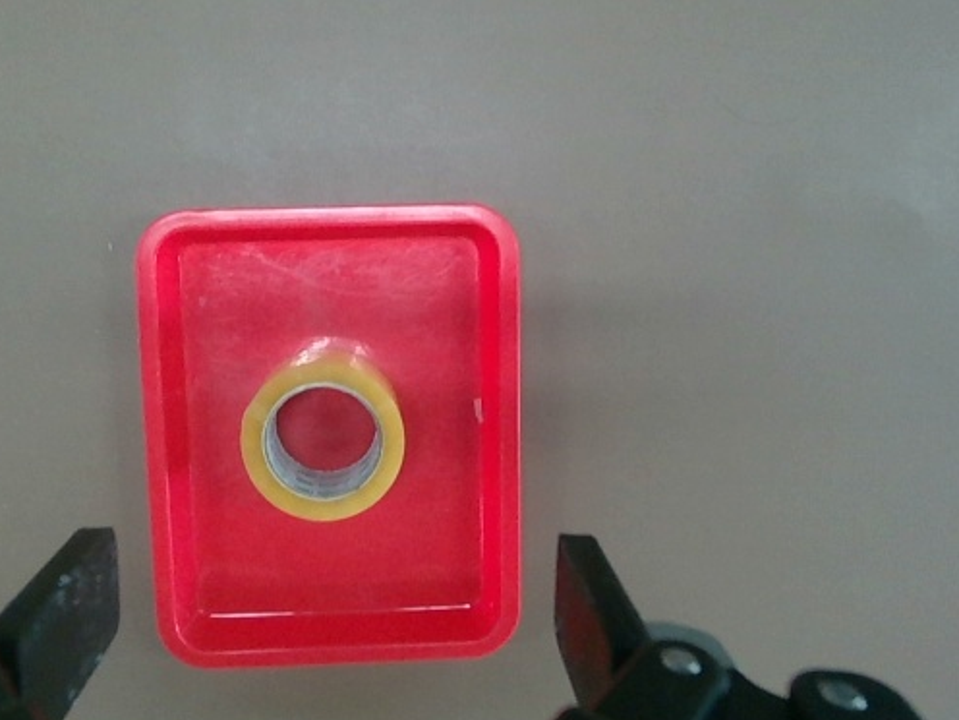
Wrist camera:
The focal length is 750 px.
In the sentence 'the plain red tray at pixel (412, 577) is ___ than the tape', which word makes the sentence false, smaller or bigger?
smaller

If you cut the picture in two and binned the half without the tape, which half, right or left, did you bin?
right

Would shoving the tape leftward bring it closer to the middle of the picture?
no

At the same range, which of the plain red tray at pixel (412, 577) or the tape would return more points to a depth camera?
the plain red tray

